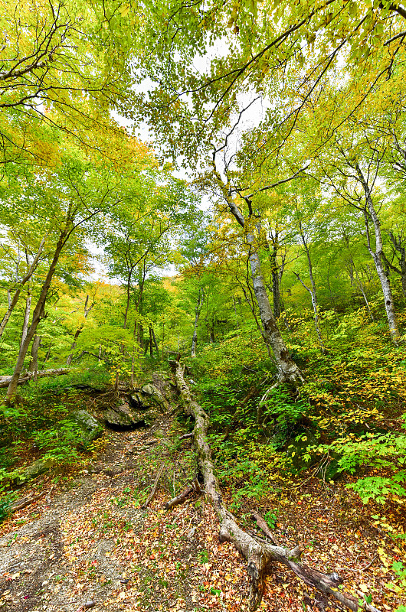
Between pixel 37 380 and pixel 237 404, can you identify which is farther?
pixel 37 380

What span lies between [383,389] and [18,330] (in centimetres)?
2036

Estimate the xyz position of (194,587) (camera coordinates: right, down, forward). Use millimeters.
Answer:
(-107, 3746, 2787)

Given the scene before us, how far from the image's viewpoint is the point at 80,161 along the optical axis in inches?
314

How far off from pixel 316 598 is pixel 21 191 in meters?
11.8

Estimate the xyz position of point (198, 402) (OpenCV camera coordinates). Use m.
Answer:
(-0.20, 3.93, 8.52)

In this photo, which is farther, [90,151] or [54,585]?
[90,151]

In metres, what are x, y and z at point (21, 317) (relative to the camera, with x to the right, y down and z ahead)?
(-12.54, 0.77, 14.53)

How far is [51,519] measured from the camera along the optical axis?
4008 mm

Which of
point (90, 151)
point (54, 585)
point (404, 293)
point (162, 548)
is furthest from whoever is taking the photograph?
point (404, 293)

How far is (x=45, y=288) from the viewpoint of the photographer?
788cm

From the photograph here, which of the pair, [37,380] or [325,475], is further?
[37,380]

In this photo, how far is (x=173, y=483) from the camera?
4844mm

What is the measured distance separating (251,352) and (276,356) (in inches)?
121

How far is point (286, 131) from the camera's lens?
4.80 meters

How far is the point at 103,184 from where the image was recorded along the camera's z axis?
8.41m

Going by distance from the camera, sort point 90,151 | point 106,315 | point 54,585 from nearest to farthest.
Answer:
point 54,585 < point 90,151 < point 106,315

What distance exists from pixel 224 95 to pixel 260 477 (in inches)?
283

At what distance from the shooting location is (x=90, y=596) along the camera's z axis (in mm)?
2725

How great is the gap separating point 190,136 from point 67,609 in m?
8.24

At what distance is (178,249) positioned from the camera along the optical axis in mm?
17141

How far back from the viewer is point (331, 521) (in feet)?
10.9

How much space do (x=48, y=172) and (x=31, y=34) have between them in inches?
152
